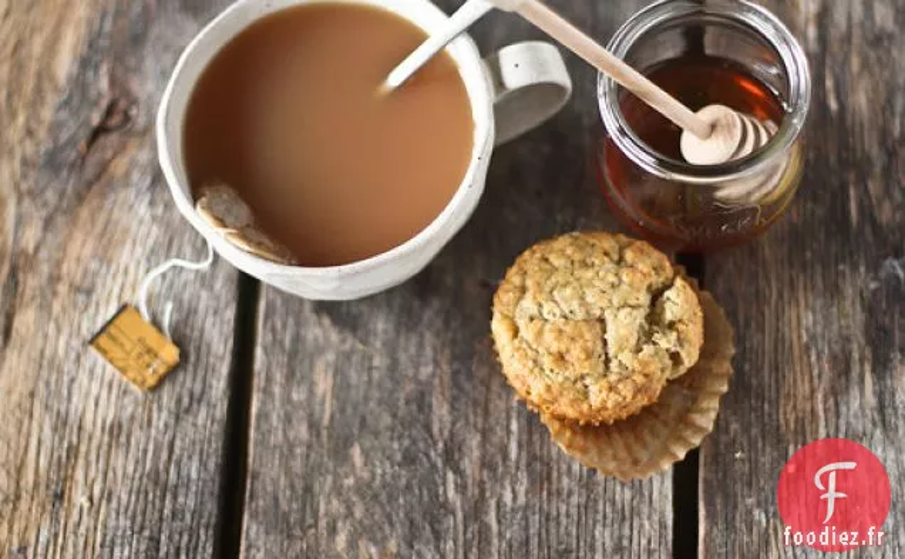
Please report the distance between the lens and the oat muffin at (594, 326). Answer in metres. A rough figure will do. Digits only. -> 0.54
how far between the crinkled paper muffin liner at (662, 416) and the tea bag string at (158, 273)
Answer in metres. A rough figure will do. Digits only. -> 0.18
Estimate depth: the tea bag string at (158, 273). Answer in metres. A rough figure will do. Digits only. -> 0.59
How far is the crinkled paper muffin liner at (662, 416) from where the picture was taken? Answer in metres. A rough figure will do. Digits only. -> 0.56
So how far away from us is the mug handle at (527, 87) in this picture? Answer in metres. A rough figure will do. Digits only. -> 0.56
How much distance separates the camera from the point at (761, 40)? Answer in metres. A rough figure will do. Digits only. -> 0.56
